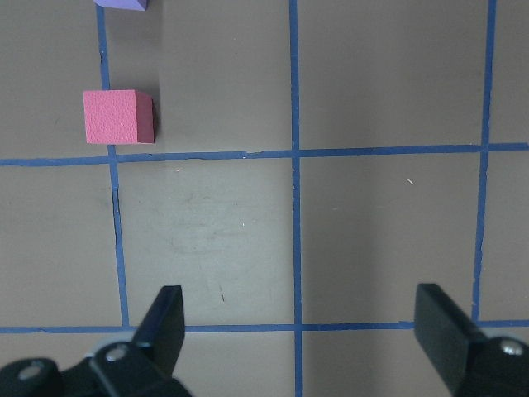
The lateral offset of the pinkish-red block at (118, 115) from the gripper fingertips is 19.3 centimeters to the left.
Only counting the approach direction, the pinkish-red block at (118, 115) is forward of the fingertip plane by 29.8 centimeters.
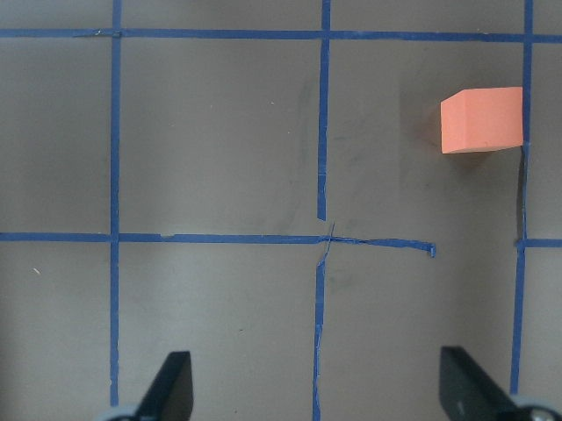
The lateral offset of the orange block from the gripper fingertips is 19.0 centimeters to the right.
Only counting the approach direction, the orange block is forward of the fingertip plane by 27.6 centimeters.
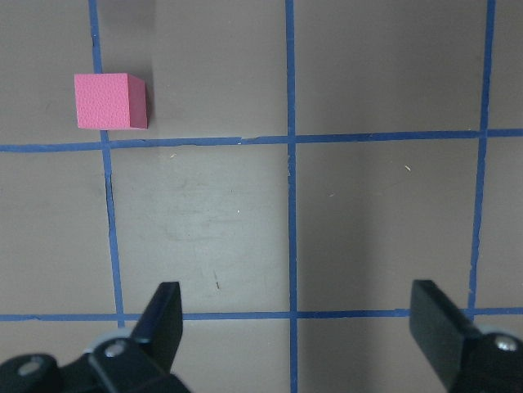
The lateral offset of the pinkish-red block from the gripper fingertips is 19.5 centimeters to the left.
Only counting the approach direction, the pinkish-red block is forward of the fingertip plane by 28.7 centimeters.
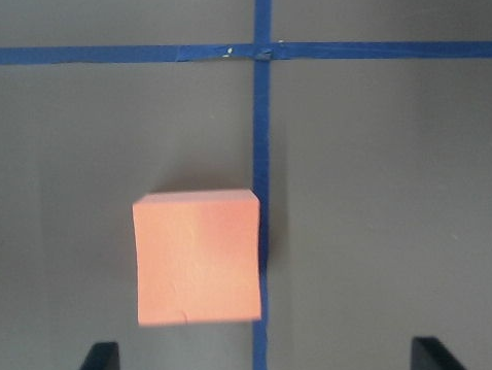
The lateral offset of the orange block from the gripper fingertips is 2.7 centimeters to the left.
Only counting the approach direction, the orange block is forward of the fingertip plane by 7.1 centimeters.
